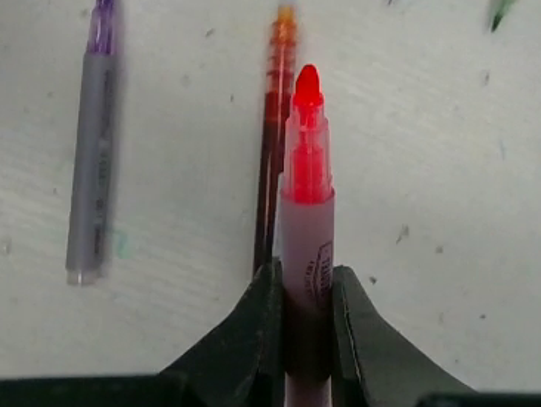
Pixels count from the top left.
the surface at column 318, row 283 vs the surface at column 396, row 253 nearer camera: the surface at column 318, row 283
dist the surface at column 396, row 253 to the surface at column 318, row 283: 9.7 cm
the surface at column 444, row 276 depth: 21.6 cm
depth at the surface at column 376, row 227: 21.4 cm
